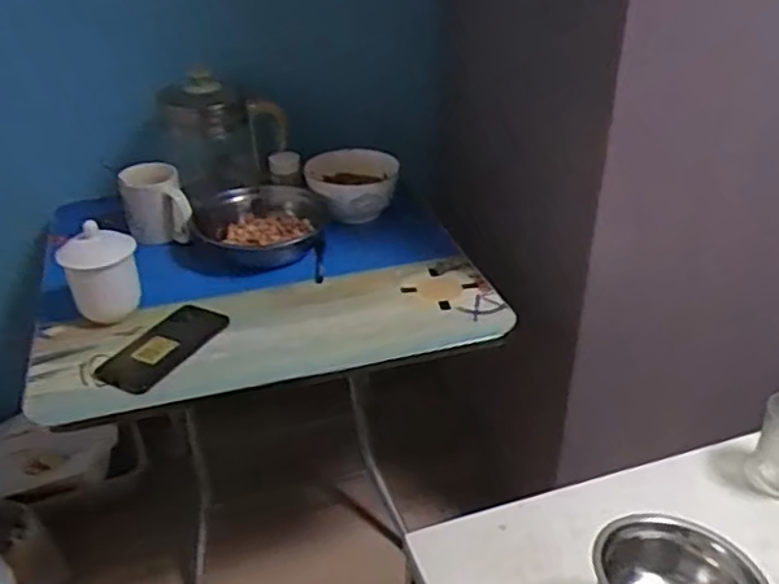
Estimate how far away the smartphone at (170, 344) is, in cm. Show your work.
Edge pixels: (112, 386), (213, 311)
Actual span across the view ≈ 14.8 cm
Span in the image = sqrt((213 - 112)^2 + (386 - 311)^2) = 126 px
Focal length ≈ 740 px
Distance = focal length * actual span / span in the image = 740 * 14.8 / 126 = 86.9 cm
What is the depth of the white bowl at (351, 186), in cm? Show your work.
Edge pixels: (303, 174), (399, 174)
Actual span across the view ≈ 14.5 cm
Span in the image = 399 - 303 = 96 px
Distance = focal length * actual span / span in the image = 740 * 14.5 / 96 = 111.8 cm
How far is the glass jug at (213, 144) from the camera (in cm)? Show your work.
Edge pixels: (193, 68), (193, 204)
Actual span across the view ≈ 20.4 cm
Span in the image = 204 - 68 = 136 px
Distance = focal length * actual span / span in the image = 740 * 20.4 / 136 = 111.0 cm
